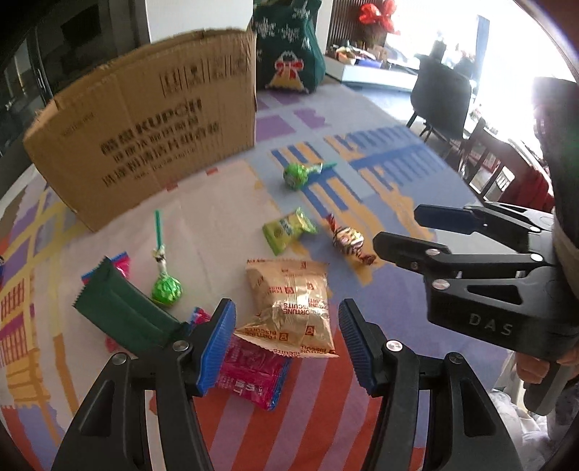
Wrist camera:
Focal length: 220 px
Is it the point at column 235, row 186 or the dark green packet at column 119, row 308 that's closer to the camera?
The dark green packet at column 119, row 308
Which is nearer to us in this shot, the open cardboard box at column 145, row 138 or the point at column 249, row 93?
The open cardboard box at column 145, row 138
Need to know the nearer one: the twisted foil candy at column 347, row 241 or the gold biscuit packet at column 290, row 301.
The gold biscuit packet
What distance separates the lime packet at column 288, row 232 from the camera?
About 18.8 cm
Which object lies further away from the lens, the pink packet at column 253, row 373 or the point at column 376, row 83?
The point at column 376, row 83
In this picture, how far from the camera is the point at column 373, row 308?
About 17.2 cm
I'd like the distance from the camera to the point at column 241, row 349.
About 13.7 cm
